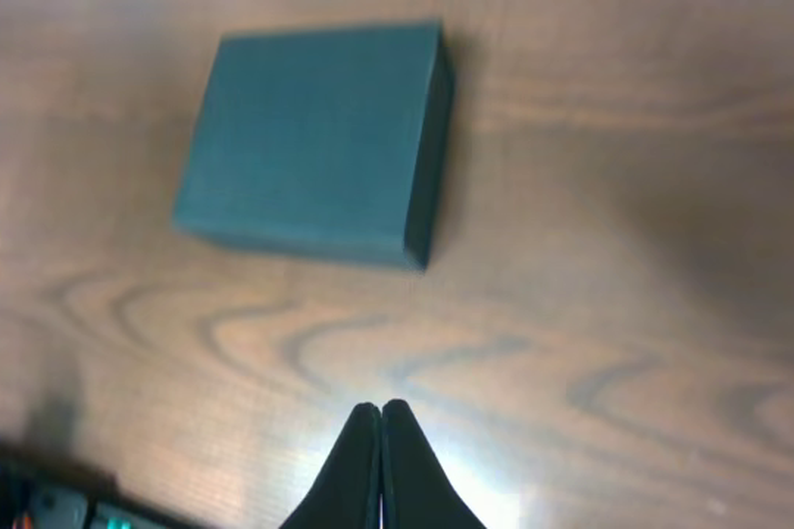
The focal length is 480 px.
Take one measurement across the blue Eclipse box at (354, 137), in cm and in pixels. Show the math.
Actual span ~ 20.9 cm
Endpoints: (198, 116), (443, 149)
Span in the image = sqrt((443 - 198)**2 + (149 - 116)**2) = 247 px
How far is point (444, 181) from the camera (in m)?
0.415
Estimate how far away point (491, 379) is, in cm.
36.4
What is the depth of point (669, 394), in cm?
32.6
